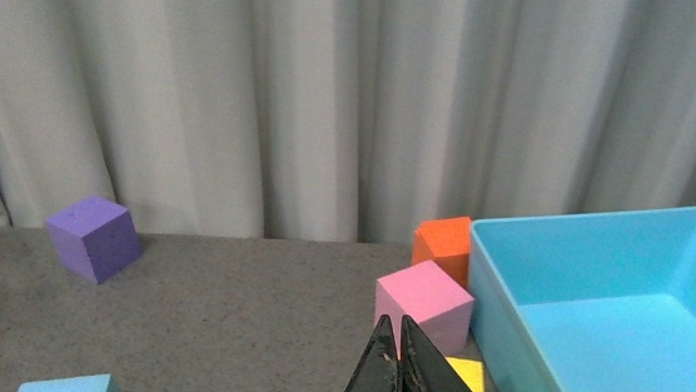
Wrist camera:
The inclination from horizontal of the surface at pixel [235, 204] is 89°.
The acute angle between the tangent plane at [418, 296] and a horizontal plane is 1°.
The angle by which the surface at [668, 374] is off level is 1°.
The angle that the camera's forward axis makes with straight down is 60°.
